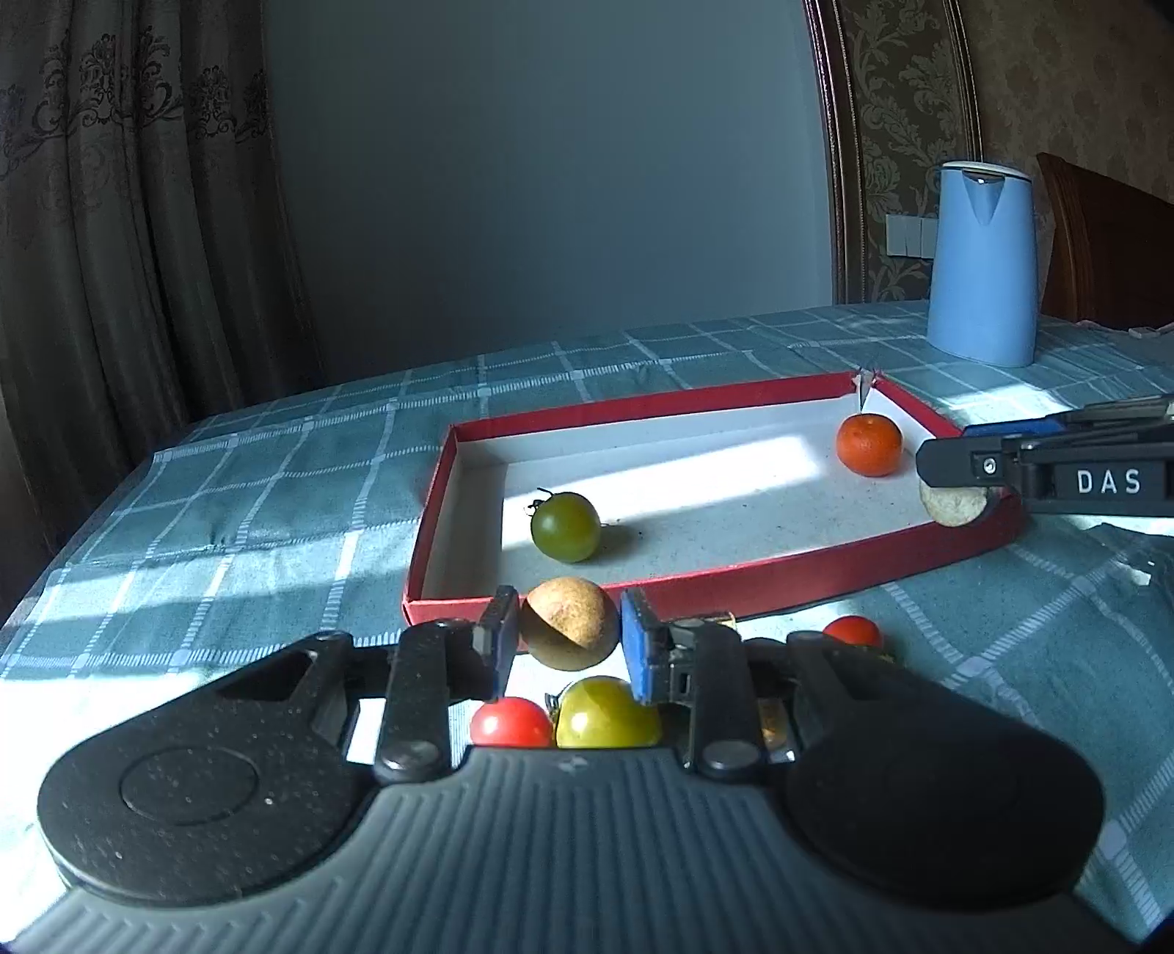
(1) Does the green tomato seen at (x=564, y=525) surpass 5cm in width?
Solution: No
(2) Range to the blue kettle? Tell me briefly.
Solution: About 46.3cm.
